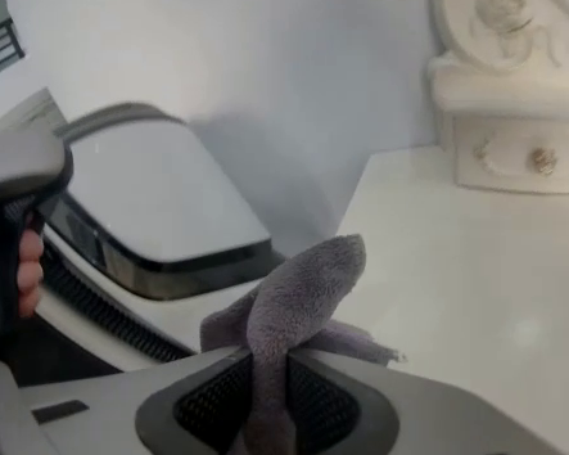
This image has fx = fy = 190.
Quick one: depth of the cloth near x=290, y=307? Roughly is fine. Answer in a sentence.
Its depth is about 97 mm.

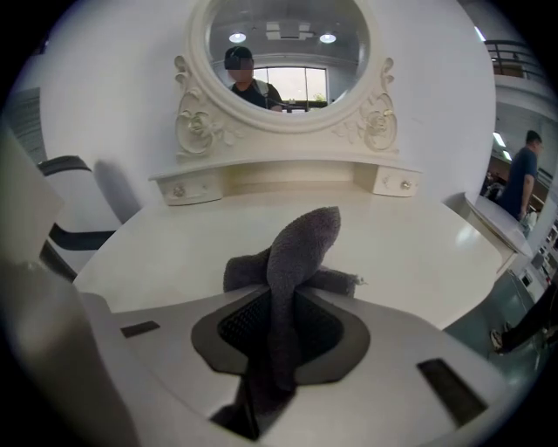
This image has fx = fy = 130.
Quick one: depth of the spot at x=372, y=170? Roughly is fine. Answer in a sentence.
Its depth is about 284 mm.

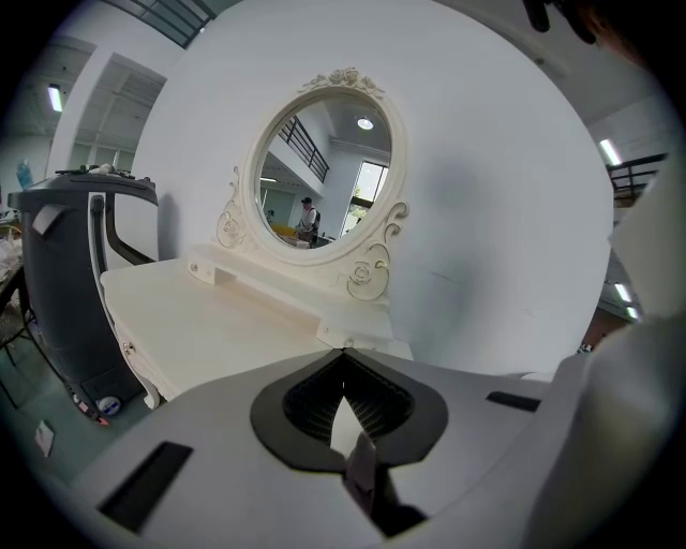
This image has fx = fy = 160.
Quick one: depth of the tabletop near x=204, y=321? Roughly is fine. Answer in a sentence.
Its depth is about 317 mm.

